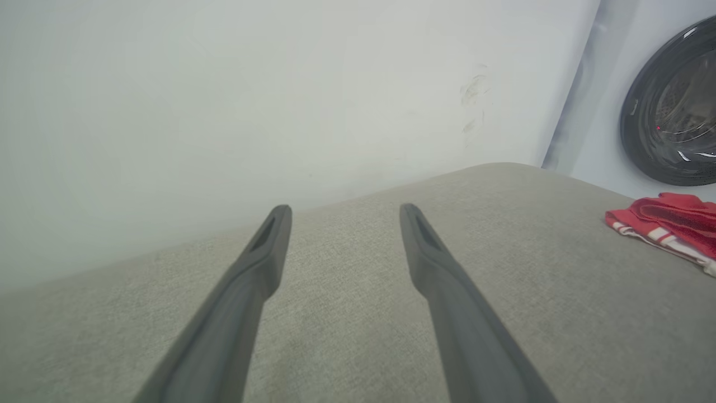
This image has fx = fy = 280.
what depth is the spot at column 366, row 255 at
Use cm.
Looks like 25.1 centimetres.

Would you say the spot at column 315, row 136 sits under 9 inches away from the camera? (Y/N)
N

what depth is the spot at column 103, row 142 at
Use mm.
Estimated at 345 millimetres.

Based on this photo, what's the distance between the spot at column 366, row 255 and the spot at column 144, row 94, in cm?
approx 35.3 centimetres

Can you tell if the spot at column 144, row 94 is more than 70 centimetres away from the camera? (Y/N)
N

